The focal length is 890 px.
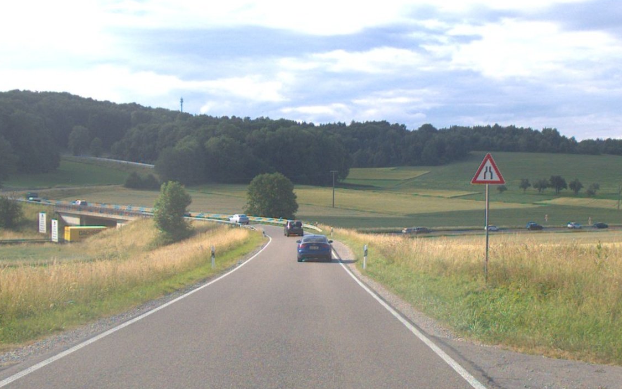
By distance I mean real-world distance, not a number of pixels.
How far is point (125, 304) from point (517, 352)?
10342mm

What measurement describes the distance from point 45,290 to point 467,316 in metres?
8.66

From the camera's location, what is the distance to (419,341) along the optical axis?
42.8ft

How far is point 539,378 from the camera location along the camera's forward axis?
9.76 m

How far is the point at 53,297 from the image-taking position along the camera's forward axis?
63.8 ft

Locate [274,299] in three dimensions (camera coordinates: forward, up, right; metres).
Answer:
(21.88, -2.45, -0.90)

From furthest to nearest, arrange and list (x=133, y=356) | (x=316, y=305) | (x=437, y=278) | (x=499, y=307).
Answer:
(x=437, y=278) > (x=316, y=305) > (x=499, y=307) > (x=133, y=356)

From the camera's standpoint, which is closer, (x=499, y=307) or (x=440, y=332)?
(x=440, y=332)

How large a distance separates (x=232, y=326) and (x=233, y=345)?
2774 millimetres

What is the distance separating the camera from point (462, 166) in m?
21.8

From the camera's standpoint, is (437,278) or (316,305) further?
(437,278)

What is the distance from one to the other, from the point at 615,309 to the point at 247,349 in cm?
563

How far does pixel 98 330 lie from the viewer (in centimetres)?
1507

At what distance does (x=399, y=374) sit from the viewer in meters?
9.86

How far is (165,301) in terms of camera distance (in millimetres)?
21898

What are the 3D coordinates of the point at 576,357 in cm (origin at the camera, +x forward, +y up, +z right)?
(1162, -204, 350)

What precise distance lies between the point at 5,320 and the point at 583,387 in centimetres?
902

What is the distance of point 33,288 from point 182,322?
477cm

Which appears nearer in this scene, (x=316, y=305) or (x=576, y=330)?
(x=576, y=330)

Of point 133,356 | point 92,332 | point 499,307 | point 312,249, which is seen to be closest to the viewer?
point 133,356

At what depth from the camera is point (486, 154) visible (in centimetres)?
2182

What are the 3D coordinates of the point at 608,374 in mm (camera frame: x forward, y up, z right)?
(10045, -1958, 3398)

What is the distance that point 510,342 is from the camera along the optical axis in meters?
13.2
